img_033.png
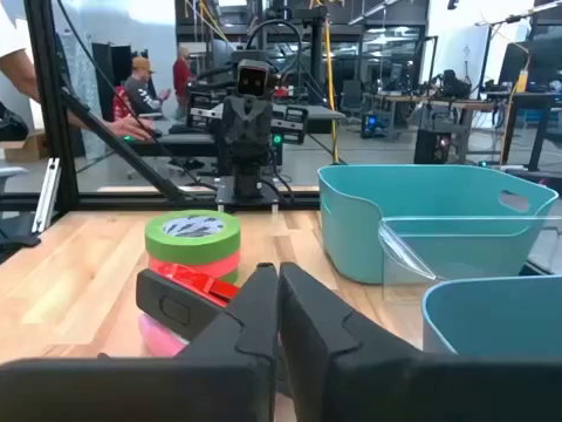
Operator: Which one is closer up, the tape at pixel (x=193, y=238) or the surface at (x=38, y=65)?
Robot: The tape at pixel (x=193, y=238).
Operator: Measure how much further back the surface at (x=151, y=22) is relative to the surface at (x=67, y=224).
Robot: Approx. 400 centimetres.
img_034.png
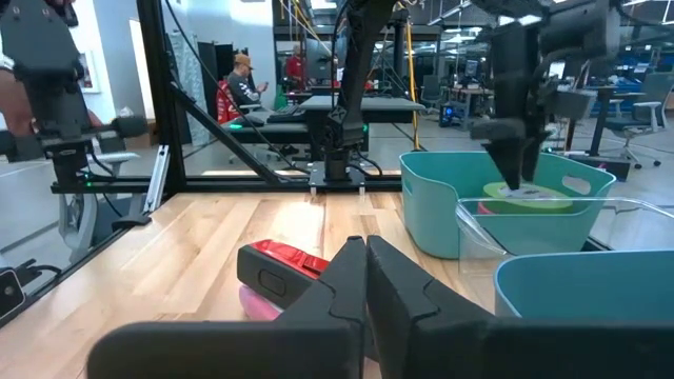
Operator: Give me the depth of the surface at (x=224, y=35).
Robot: Approx. 497 centimetres.
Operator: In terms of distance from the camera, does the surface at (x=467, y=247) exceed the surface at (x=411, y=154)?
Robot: No.
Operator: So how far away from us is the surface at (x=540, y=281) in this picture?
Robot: Approx. 27 centimetres.
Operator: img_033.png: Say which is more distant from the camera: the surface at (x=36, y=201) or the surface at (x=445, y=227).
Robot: The surface at (x=36, y=201).
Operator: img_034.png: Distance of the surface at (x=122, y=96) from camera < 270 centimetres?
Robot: No.
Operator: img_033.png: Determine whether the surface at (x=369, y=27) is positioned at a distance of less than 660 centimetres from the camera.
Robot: Yes.
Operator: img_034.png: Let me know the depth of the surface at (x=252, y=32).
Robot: Approx. 488 centimetres.
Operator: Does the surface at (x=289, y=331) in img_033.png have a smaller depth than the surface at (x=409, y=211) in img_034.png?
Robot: Yes.
